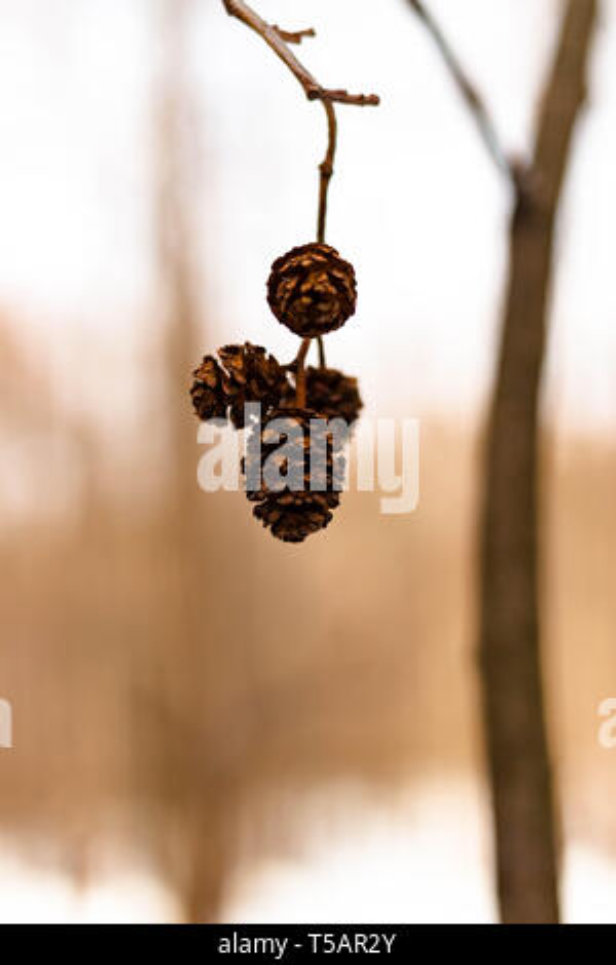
What distance separates the dry seed cone at <237, 382> from the camera? (in cm) Answer: Maybe 21.9 centimeters.
How far from the camera would you say the point at <528, 263> is? (in cm) Answer: 26.8 centimeters from the camera.
Camera-to-point at <506, 822> range? (in cm) Answer: About 26.6 centimeters from the camera.
Can you tell if the cluster of cones is more than 50 centimeters away from the camera? Answer: No.
How much distance separates the camera from the pine cone at <294, 467>? (in cm) Answer: Close to 21.7 centimeters.
